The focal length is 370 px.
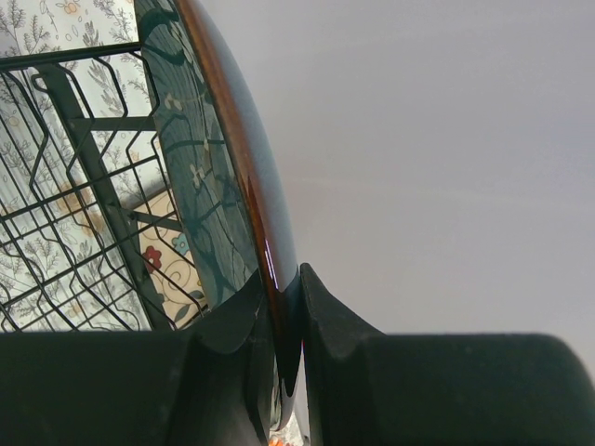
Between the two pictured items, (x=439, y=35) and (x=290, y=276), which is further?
(x=439, y=35)

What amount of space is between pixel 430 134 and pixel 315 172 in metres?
0.182

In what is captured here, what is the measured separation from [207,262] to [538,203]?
0.380 metres

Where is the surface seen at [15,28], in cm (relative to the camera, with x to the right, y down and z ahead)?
(-27.5, -19.8, 36.1)

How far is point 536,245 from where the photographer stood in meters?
0.423

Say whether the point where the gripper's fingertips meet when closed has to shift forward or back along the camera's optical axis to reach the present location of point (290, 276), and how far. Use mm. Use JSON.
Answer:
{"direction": "back", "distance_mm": 28}

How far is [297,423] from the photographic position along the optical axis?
940mm

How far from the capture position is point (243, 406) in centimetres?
6.2

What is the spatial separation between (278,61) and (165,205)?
25.6 centimetres

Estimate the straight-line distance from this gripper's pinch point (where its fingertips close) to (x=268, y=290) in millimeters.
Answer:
40

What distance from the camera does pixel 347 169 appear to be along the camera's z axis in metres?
0.525

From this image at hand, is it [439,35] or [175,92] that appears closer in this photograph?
[175,92]

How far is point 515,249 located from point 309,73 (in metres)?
0.344

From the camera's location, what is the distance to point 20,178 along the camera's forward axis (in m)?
0.381

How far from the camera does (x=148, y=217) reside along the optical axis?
49.6cm

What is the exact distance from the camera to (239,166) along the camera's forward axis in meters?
0.113

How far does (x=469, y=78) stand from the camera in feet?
1.256

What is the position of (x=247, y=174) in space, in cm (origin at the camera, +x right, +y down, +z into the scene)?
(-1.3, -1.6, 11.3)

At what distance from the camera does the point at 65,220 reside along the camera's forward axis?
0.422m

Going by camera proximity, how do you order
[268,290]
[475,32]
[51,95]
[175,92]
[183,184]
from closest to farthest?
[268,290]
[175,92]
[183,184]
[475,32]
[51,95]

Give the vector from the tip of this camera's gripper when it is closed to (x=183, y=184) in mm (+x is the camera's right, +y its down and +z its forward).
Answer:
(-55, -40, 45)

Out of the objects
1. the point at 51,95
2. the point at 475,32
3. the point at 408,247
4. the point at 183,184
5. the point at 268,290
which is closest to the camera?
the point at 268,290

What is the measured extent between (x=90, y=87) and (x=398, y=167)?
1.278 ft

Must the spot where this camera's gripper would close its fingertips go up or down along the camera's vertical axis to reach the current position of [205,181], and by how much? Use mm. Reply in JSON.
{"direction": "up", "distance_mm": 39}

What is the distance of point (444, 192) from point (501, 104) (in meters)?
0.120

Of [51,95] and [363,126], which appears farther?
[363,126]

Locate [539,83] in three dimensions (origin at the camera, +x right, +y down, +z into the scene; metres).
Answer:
(0.243, -0.139, 0.351)
